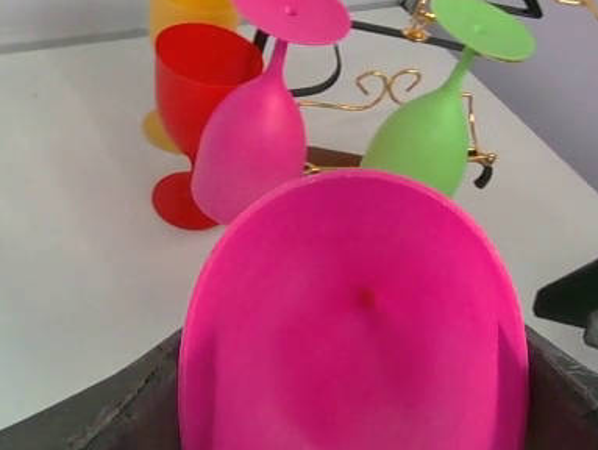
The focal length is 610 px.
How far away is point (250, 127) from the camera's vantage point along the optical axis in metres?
0.42

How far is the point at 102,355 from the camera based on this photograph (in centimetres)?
48.1

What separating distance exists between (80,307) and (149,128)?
225mm

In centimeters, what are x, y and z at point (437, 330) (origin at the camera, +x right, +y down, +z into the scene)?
(2.7, 2.0, 11.4)

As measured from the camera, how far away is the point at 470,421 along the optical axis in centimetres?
11.0

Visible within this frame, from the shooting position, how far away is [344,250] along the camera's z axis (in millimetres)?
117

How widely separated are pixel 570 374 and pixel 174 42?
0.45m

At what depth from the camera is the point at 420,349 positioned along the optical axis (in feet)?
0.38

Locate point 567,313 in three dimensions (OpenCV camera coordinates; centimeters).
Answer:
(12.9, 4.2, 27.8)

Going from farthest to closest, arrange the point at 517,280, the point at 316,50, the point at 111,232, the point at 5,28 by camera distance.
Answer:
the point at 316,50, the point at 5,28, the point at 517,280, the point at 111,232

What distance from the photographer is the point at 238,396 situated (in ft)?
0.38

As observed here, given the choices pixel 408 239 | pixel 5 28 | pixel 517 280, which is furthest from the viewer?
pixel 5 28

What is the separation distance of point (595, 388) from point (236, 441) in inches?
2.58

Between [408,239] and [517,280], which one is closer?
[408,239]

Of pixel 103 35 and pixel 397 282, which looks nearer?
pixel 397 282

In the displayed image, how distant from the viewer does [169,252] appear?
0.56 metres

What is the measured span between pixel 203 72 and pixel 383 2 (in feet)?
1.95

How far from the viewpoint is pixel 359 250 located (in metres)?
0.12

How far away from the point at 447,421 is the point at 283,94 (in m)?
0.34

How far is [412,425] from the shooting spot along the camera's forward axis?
113 millimetres

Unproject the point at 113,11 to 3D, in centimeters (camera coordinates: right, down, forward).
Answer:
(-21.7, -25.1, 76.0)

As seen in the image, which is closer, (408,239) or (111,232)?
(408,239)

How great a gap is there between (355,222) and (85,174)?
1.737 ft
